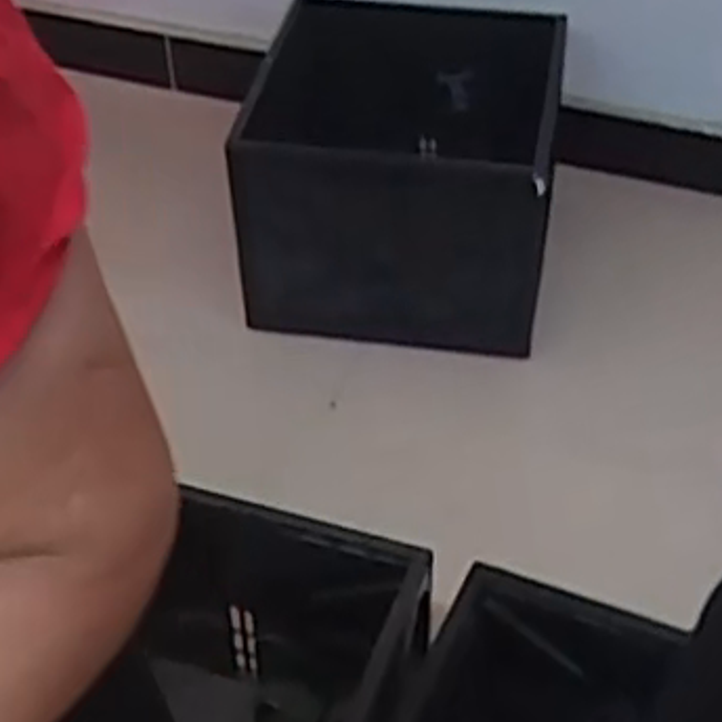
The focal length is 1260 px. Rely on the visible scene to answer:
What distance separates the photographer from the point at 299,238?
1.657 meters

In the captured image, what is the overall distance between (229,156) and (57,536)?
1.214 meters

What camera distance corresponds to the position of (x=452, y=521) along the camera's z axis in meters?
1.737

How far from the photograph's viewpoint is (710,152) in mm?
1934

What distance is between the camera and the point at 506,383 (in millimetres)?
1769

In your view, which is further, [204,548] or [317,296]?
[317,296]

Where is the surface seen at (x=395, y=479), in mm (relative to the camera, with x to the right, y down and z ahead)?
(48, 164, 1742)

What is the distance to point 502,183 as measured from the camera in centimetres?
163.5

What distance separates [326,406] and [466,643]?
0.599 m

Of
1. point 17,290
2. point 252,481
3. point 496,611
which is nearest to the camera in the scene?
point 17,290

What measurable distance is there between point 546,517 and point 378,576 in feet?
1.944

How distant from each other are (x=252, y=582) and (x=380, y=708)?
0.248m

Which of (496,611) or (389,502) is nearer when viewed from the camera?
(496,611)

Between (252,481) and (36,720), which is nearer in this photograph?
(36,720)

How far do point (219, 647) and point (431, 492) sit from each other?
17.47 inches

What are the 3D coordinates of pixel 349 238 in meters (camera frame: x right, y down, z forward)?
(-0.015, -0.163, 1.669)

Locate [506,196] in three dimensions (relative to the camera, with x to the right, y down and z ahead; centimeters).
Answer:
(19.1, -21.6, 164.6)

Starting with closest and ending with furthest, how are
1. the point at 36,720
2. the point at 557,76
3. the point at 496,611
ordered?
1. the point at 36,720
2. the point at 496,611
3. the point at 557,76

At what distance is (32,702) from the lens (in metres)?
0.413

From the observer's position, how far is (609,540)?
1.762m

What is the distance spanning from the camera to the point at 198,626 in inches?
54.35

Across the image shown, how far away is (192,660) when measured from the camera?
1.395 metres

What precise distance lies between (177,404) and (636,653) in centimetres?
76.1
